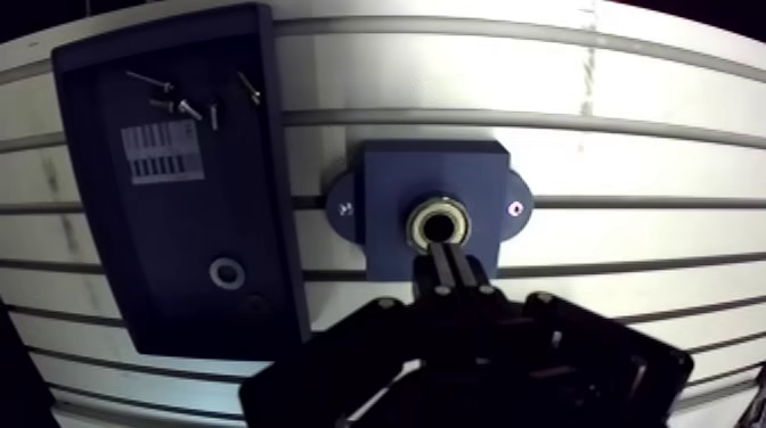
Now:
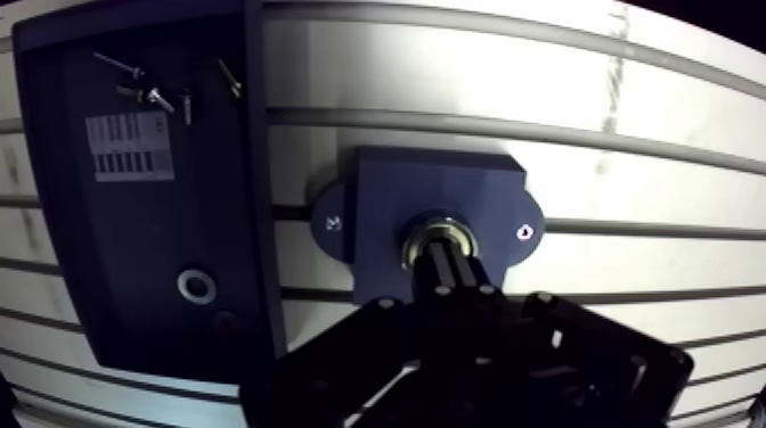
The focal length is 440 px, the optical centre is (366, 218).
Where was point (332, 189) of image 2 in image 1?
[343, 179]
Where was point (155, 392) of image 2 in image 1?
[189, 378]
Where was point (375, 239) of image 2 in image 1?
[383, 220]
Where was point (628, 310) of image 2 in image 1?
[623, 279]
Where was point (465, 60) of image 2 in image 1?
[452, 60]
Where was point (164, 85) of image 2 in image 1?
[192, 97]
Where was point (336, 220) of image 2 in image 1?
[348, 206]
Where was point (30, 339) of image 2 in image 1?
[69, 337]
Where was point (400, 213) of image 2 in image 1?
[403, 196]
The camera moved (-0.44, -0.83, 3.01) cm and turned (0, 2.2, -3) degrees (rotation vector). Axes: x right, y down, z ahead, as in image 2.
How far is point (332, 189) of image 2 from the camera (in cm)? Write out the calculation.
Same point in image 1: (343, 179)
Lens distortion: small
Corrected for the turn = (343, 179) rotated by (0, -2.2, 3) degrees = (328, 177)
Disparity in y = 177 - 189 = -12 px
Pixels from centre = 177 - 218 = -41 px
Depth = (focal length * move down - pixels from centre * move ahead) / disparity = (440 * (-0.83) - (-41) * 3.01) / (-12) = (-365.2 - (-123.41)) / (-12) = -241.79 / (-12) = 20.1 cm
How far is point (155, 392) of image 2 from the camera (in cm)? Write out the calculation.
Same point in image 1: (189, 378)
Lens distortion: too large to triangulate
Estimated depth ≈ 28.5 cm
